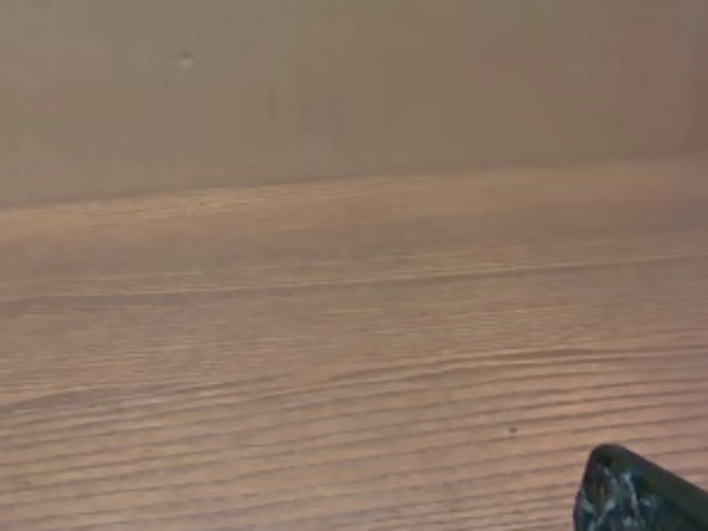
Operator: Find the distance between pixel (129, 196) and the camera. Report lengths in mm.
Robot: 619 millimeters
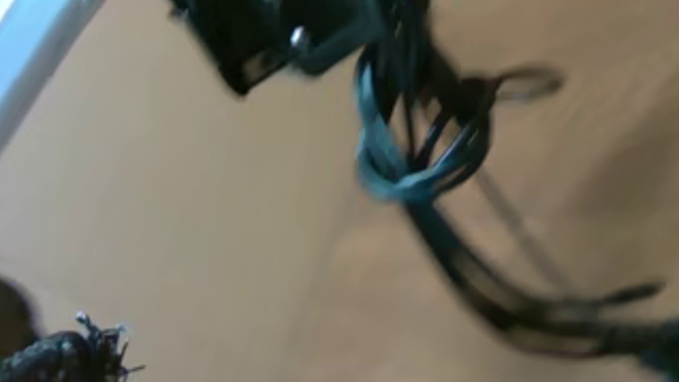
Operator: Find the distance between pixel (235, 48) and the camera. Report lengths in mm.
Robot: 280 millimeters
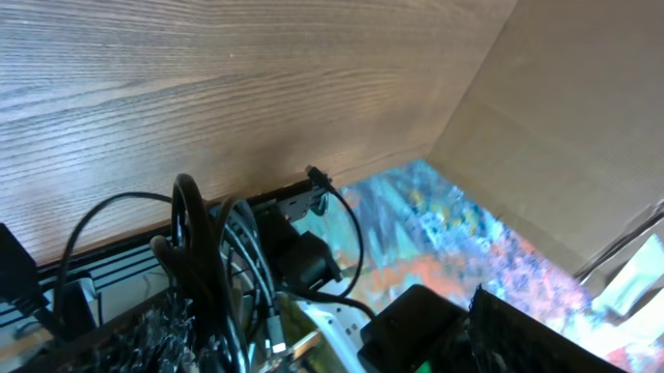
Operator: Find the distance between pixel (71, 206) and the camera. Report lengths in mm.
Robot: 334 millimeters
